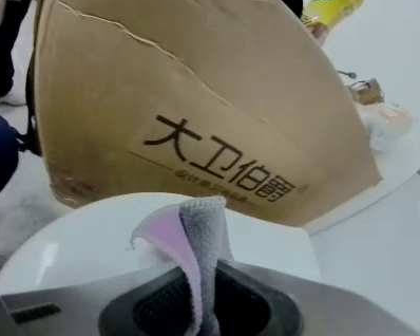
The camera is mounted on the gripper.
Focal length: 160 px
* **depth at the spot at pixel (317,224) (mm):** 464
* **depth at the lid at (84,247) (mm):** 103
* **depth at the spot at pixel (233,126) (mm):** 245
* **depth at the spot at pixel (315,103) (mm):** 209
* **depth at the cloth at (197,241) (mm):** 93
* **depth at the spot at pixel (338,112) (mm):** 214
